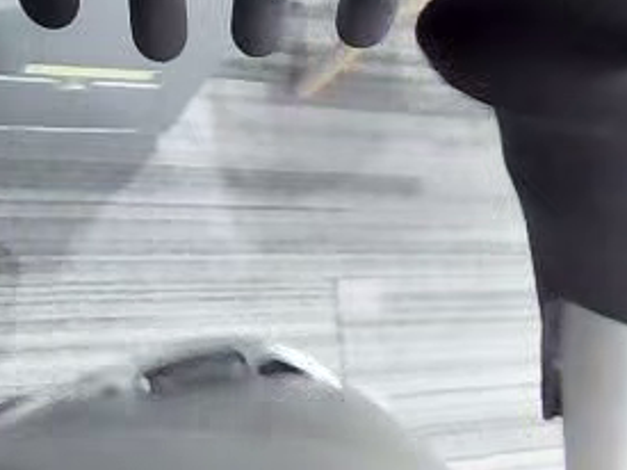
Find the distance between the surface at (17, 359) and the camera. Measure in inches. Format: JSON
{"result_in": 21.7}
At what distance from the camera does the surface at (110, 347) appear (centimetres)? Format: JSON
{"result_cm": 57.9}
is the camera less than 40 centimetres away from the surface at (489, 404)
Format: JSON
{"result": false}
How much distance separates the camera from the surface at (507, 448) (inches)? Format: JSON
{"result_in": 28.1}
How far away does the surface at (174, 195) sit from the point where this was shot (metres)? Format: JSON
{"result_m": 0.621}
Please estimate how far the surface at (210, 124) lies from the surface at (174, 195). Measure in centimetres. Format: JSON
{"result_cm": 7.9}
